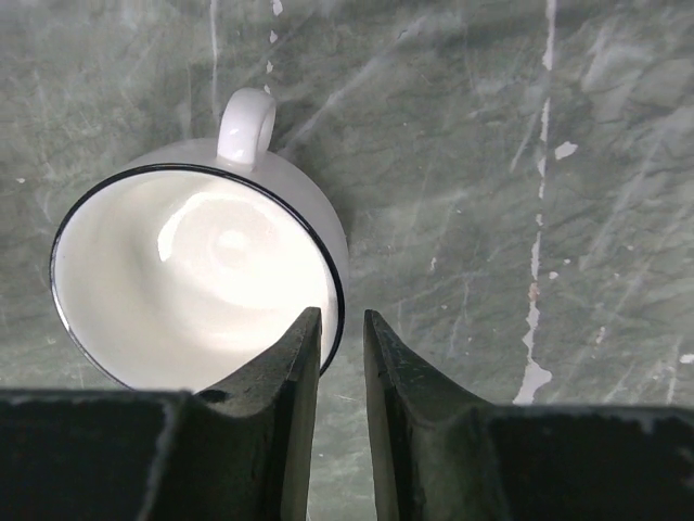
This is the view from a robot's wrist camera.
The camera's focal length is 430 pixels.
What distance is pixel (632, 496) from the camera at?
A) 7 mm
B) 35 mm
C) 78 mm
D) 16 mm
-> B)
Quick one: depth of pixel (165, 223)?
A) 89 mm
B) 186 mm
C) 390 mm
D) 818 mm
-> B)
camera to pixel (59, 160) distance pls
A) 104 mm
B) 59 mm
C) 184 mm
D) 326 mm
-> C)
